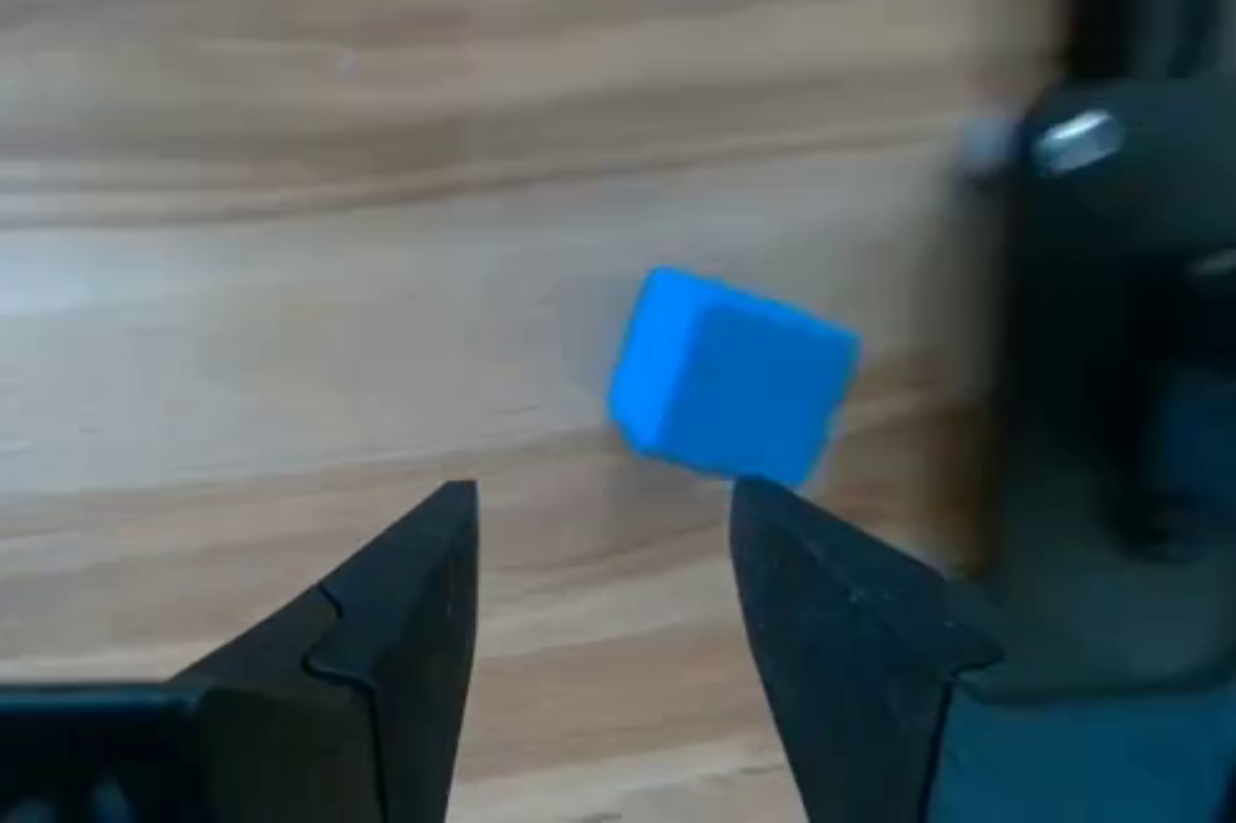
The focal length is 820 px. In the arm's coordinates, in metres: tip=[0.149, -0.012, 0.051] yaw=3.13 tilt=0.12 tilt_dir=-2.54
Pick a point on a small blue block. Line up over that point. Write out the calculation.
Small blue block: pixel (728, 376)
Where the gripper would land: (551, 368)
Offset right in the image ≈ 0.029 m
Offset up in the image ≈ 0.005 m
Image right, in the arm's axes = (cos(yaw), sin(yaw)) = (cos(3.13), sin(3.13)) = (-1.000, 0.012)
Image up, in the arm's axes = (-sin(yaw), cos(yaw)) = (-0.012, -1.000)
Move = offset right × image right + offset up × image up = 0.029 × (-1.000, 0.012) + 0.005 × (-0.012, -1.000) = (-0.029, -0.005) m
Target = tip + move = (0.149, -0.012) + (-0.029, -0.005) = (0.120, -0.017) m
Length of the move = √((-0.029)² + (-0.005)²) = 0.029 m
Lined up before moving (within 0.02 m)? 0.029 ≥ 0.02, so no
